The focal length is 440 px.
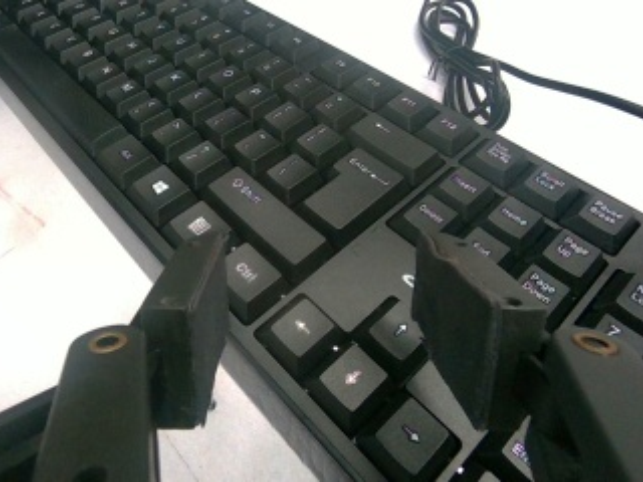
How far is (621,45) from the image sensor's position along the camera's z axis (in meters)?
0.257

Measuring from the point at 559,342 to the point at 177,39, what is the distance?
0.672 ft

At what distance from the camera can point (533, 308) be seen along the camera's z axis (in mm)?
70

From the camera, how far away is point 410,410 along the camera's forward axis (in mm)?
110

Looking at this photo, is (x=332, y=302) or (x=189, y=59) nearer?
(x=332, y=302)

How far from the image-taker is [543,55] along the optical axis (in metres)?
0.248

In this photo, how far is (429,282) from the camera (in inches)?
3.63

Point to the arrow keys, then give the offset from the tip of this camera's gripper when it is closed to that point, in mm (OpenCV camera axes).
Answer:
(350,374), offset (9, 28, 1)

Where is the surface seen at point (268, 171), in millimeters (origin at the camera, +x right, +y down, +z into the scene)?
(-19, -24, 153)

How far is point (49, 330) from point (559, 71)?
265mm

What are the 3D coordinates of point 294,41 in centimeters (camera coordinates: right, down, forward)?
(-1.3, -9.4, 20.4)

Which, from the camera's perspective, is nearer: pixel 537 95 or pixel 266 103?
pixel 266 103

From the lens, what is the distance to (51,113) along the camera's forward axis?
17.8 centimetres

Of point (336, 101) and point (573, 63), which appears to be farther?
point (573, 63)

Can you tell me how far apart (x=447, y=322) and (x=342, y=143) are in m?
0.095

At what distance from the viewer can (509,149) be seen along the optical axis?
165 mm

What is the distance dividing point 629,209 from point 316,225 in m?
0.101

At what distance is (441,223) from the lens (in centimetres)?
14.3
